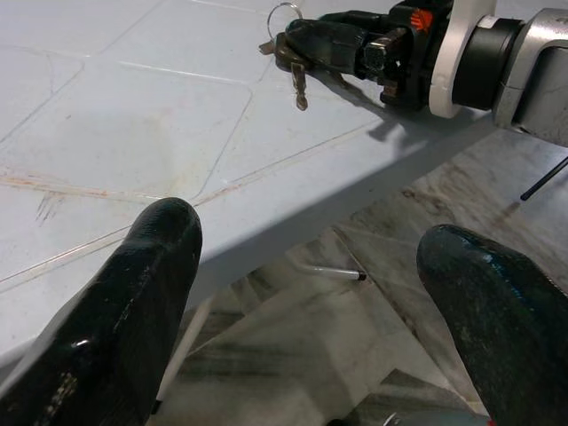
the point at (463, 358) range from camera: 0.080 m
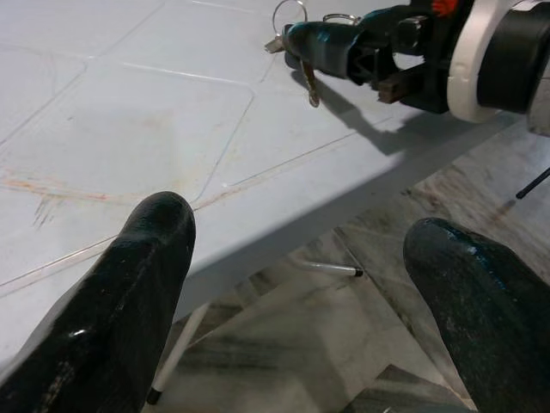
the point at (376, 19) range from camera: 0.178 m
